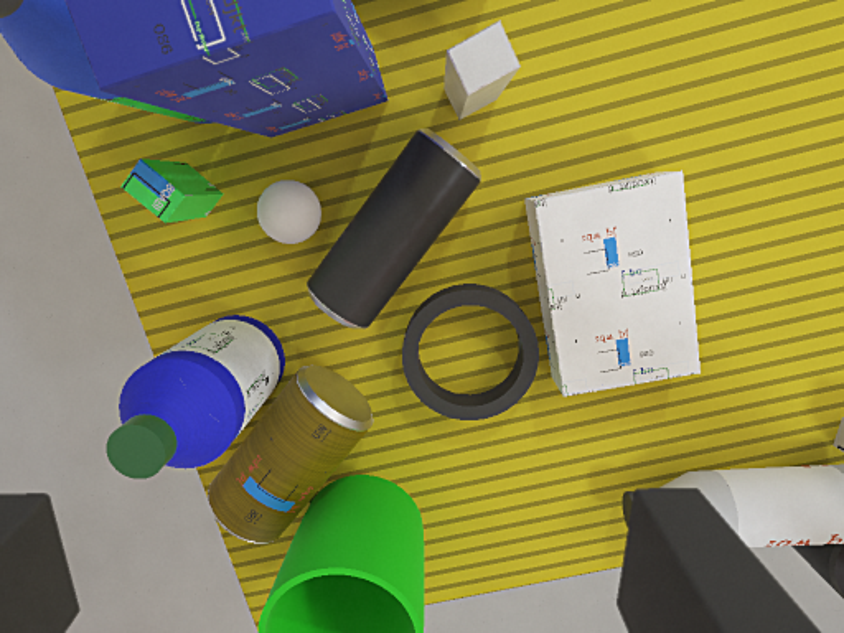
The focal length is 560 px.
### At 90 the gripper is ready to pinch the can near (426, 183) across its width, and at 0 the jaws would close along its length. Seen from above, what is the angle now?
around 53 degrees

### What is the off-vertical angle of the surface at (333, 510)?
around 2 degrees

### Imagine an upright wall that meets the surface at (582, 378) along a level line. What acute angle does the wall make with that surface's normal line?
around 0 degrees

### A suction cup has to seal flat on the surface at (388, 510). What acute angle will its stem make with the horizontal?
around 2 degrees

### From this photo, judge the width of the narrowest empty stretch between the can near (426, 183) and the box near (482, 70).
around 0.02 metres

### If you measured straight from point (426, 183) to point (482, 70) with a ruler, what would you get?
around 0.09 metres

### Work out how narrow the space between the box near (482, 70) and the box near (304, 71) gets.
around 0.04 metres

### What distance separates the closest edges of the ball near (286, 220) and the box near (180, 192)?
around 0.03 metres

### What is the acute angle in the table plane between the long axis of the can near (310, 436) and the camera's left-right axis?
around 52 degrees

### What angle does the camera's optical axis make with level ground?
around 76 degrees

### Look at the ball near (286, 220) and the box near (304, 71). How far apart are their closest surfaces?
around 0.03 metres

